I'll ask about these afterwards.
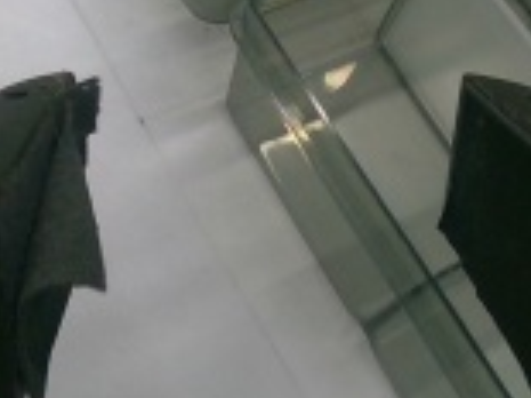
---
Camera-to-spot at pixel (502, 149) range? approx. 98 millimetres
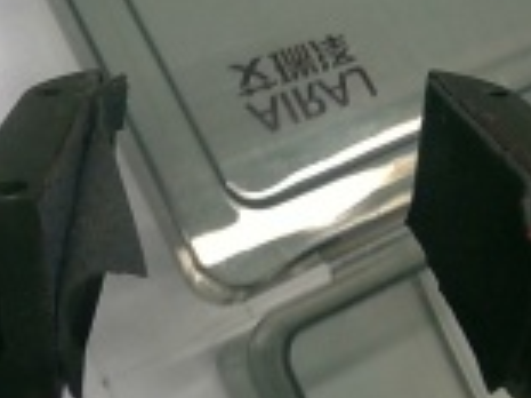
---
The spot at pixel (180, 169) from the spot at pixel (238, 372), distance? approx. 40 millimetres
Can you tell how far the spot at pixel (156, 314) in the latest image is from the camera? approx. 140 millimetres
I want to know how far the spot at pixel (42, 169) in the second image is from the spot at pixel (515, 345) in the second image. approx. 57 millimetres
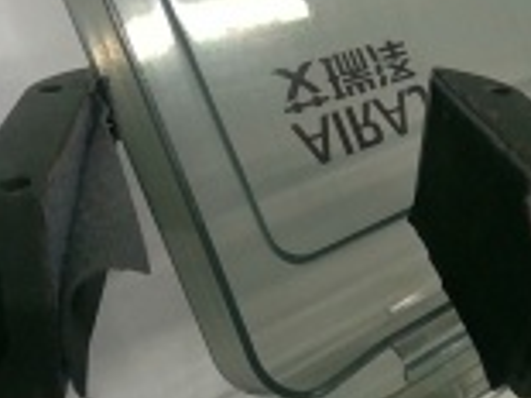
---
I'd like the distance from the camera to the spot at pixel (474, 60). approx. 157 millimetres
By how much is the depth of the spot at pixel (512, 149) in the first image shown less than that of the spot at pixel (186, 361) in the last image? 23 millimetres
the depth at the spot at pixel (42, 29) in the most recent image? approx. 118 millimetres
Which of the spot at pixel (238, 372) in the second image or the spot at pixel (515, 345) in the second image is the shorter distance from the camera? the spot at pixel (515, 345) in the second image
